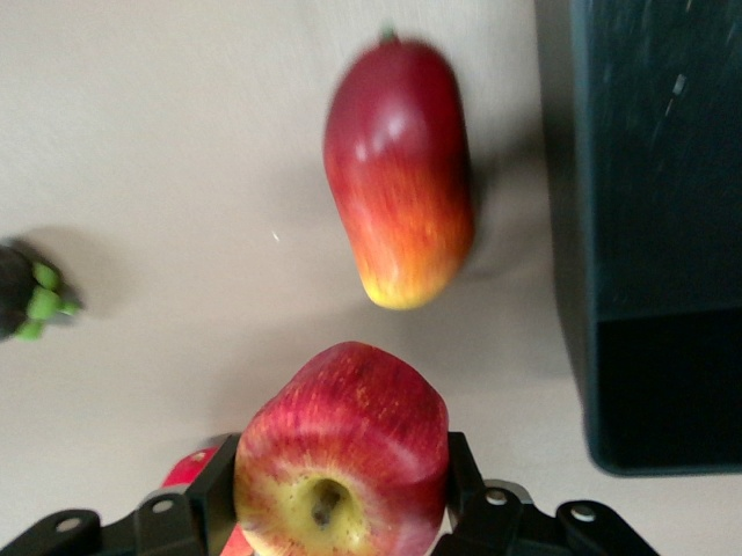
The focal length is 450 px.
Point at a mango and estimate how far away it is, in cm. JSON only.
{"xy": [400, 174], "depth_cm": 17.2}
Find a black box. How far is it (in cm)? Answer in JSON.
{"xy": [661, 232], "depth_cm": 22.0}
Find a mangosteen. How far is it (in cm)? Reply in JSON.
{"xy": [29, 295], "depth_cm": 26.6}
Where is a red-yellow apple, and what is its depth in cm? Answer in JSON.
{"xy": [342, 445], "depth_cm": 12.0}
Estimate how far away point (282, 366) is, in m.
0.293
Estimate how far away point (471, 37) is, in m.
0.198
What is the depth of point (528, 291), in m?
0.245
